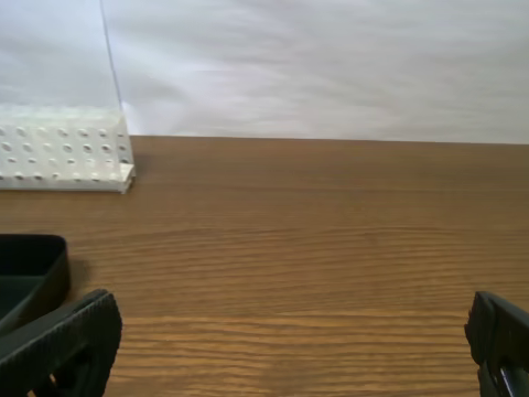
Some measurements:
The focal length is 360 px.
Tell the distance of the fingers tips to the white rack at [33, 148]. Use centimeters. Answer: The gap is 44.7 centimeters.
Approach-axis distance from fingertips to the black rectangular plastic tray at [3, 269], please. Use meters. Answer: I'd say 0.148 meters.
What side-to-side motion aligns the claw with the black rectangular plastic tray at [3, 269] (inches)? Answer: 10.7 inches left, approximately.
